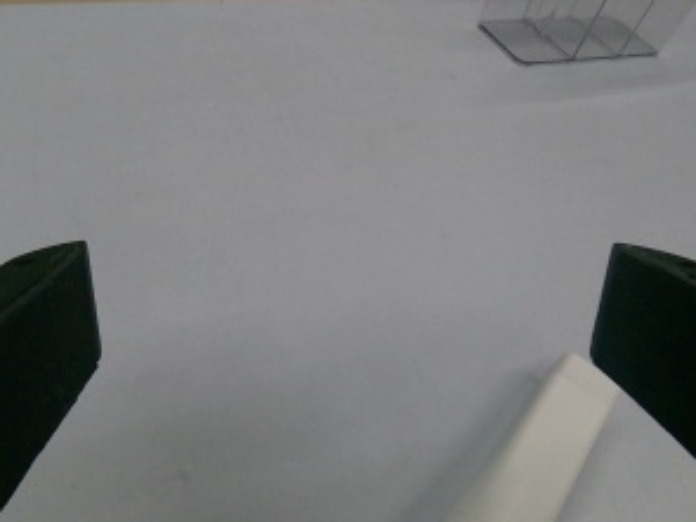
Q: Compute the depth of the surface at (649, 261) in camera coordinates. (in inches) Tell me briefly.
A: The estimated depth of the surface at (649, 261) from the camera is 3.4 inches.
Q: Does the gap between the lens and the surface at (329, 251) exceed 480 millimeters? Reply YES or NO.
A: NO
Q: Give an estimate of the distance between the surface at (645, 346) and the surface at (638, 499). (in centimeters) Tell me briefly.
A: Measured point to point, the surface at (645, 346) and the surface at (638, 499) are 11.5 centimeters apart.
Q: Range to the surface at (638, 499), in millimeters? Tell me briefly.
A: From where the picture was taken, the surface at (638, 499) is about 171 millimeters away.
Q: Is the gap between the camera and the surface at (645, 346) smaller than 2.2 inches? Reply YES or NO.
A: NO
